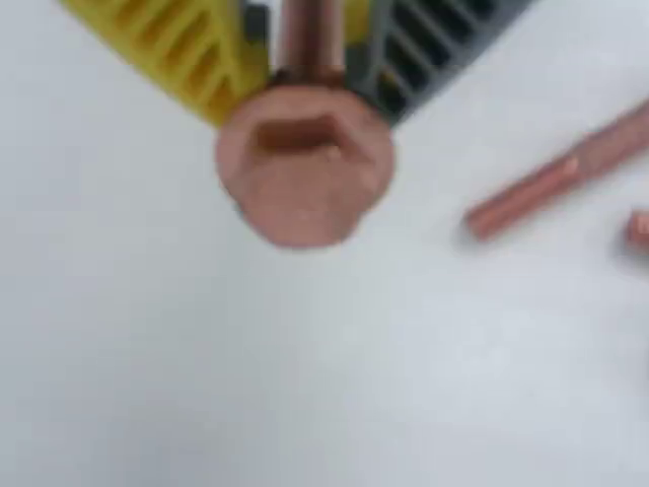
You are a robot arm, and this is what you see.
Input: distance camera point 146,373
A rough figure will do.
Output: 245 mm
Input: is point 118,410 closer than 500 mm to the camera
Output: yes
Input: camera to point 18,461 distance pls
A rough figure will do.
Output: 233 mm
Input: Would you say point 212,453 lies more than 100 mm from where the camera is?
Output: yes
Input: Give the depth of point 4,395 relative to the camera. A rough figure will do.
Output: 238 mm
